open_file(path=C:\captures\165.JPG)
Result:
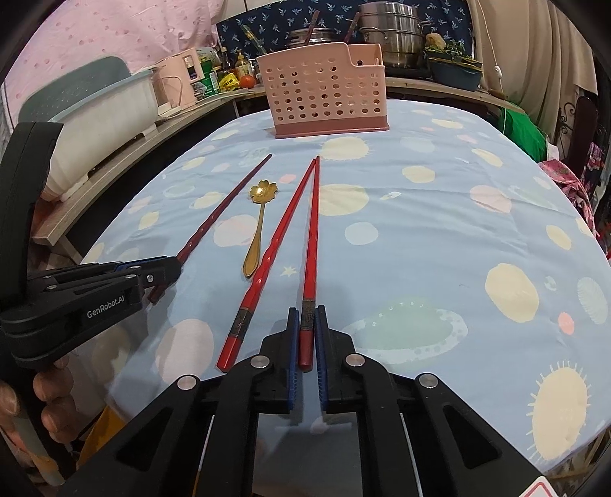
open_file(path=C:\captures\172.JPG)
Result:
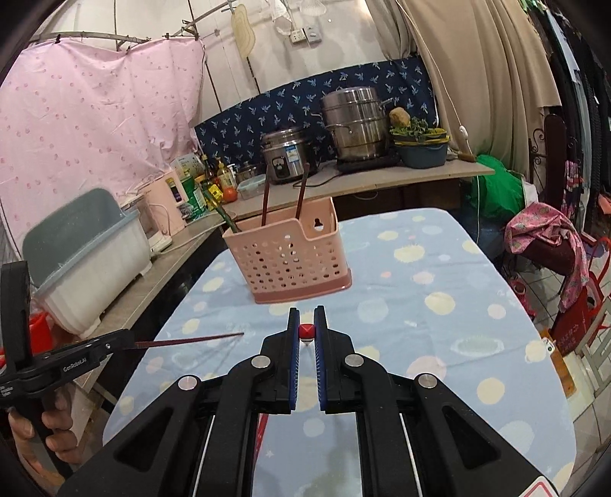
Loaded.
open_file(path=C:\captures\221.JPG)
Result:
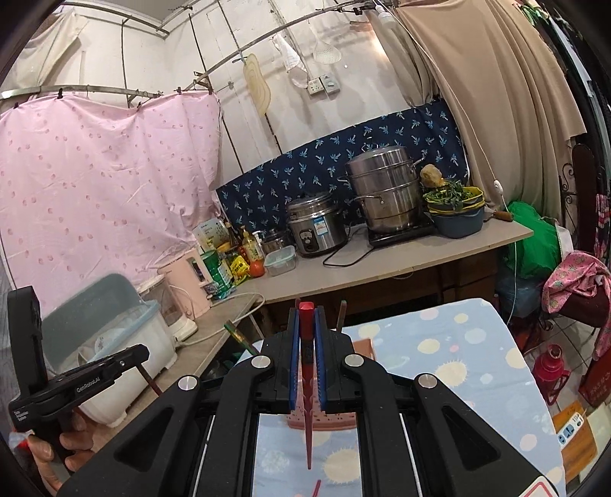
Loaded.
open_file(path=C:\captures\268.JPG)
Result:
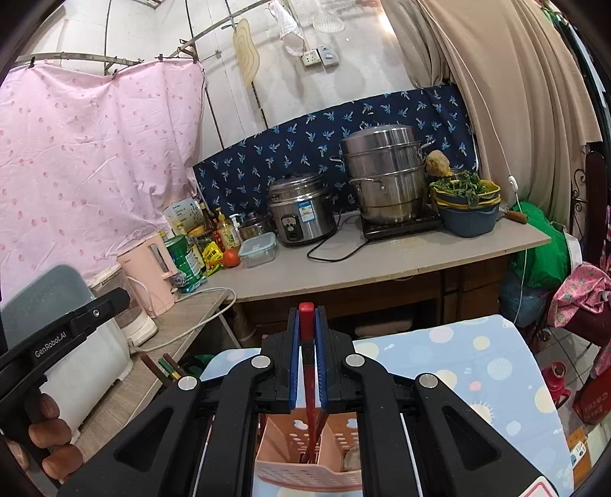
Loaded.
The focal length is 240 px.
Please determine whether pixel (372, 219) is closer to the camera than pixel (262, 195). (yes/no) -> Yes
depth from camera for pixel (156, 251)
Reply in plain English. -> I'd say 669 millimeters.
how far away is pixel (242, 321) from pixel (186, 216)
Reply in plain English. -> Around 629 millimeters, point to point.
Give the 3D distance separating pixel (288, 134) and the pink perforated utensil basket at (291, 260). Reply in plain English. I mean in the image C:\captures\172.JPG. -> Just about 848 millimeters.
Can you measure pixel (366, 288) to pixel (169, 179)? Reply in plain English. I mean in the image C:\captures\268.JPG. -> Around 1022 millimeters.
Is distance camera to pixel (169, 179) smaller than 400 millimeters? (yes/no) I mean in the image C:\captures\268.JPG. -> No
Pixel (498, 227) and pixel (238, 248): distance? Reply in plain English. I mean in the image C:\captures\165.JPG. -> Straight line: 215 millimeters.
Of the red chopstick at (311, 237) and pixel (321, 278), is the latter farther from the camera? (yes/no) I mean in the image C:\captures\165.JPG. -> No
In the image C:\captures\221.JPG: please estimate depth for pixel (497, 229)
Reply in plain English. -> About 653 millimeters.
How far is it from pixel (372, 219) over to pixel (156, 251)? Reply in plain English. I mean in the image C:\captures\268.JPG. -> About 739 millimeters, straight-line.
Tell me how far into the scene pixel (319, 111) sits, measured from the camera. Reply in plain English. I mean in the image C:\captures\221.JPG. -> Somewhere near 1164 millimeters.
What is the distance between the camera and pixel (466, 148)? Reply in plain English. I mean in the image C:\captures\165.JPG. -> Close to 244 millimeters.
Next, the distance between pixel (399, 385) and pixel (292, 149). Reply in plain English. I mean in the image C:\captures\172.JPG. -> That's roughly 1089 millimeters.
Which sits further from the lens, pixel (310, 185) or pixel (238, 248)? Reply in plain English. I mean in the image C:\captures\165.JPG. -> Pixel (310, 185) lies farther out.
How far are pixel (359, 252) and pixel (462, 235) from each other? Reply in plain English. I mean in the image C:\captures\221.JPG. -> 420 millimeters
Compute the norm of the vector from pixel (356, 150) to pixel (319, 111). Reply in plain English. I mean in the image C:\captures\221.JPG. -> Roughly 347 millimeters in a straight line.
